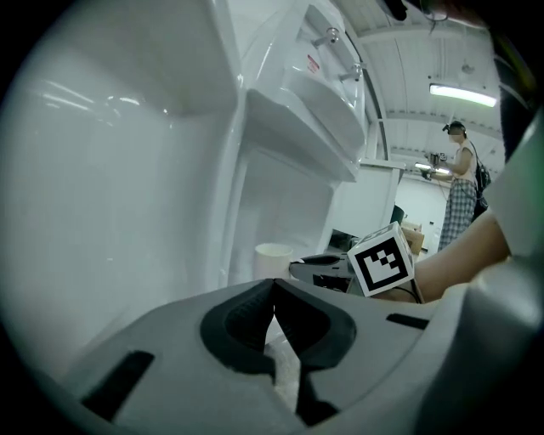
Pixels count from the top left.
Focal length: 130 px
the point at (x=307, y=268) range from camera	0.207 m.
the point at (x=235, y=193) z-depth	0.138 m.
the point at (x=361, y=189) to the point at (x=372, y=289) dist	0.995 m.
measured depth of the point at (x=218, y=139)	0.078 m.
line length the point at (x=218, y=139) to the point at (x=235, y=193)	0.066 m.
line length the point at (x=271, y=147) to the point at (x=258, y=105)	0.059 m.
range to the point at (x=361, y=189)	0.875 m.
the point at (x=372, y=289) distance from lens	0.123 m.
